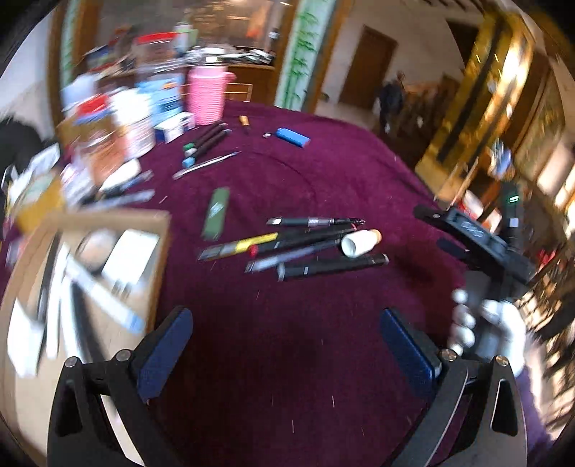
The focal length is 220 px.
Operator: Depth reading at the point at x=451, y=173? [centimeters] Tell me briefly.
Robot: Close to 155.6 centimeters.
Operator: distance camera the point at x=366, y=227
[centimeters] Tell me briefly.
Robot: About 31.1 centimeters from the camera.
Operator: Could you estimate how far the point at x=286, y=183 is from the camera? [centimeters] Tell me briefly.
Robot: About 34.0 centimeters.
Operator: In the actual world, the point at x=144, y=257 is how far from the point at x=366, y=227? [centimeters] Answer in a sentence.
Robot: The distance is about 28.7 centimeters.
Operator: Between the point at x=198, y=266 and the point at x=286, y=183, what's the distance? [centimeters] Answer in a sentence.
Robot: It comes to 19.5 centimeters.
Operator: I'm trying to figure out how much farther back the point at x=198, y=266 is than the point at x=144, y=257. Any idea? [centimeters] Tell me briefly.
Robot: Close to 3.7 centimeters.
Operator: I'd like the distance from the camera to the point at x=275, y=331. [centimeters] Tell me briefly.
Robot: Depth: 18.8 centimeters.
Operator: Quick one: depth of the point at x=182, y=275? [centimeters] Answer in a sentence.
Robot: Its depth is about 20.1 centimeters.
